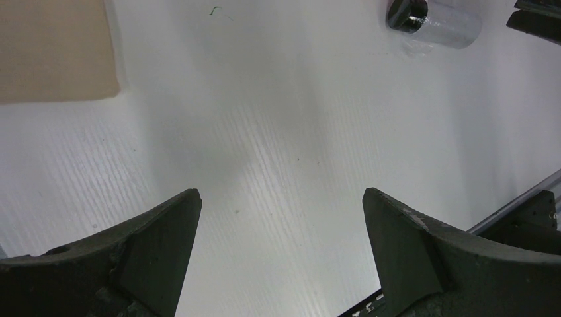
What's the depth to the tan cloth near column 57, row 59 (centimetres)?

around 16.8 cm

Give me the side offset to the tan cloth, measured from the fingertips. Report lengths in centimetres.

13.3 cm left

